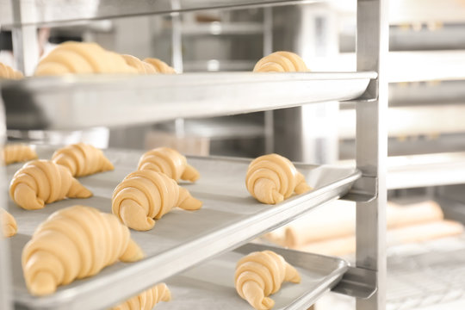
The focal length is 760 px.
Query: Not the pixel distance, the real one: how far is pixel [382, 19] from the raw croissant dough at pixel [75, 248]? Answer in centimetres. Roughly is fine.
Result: distance from pixel [382, 19] to the raw croissant dough at pixel [75, 248] is roughly 48 centimetres
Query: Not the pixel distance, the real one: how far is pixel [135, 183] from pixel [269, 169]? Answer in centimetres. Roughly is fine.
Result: distance from pixel [135, 183] to pixel [269, 169] is roughly 18 centimetres
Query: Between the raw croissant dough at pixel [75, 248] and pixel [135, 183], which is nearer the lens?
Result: Of pixel [135, 183] and the raw croissant dough at pixel [75, 248], the camera is closer to the raw croissant dough at pixel [75, 248].
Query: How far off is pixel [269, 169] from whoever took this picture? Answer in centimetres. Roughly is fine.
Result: The distance between the lens and pixel [269, 169] is 95 centimetres.
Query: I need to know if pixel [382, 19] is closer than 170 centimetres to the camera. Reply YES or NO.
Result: YES
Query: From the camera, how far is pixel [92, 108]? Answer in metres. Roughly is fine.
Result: Pixel [92, 108] appears at a camera distance of 0.62 metres.
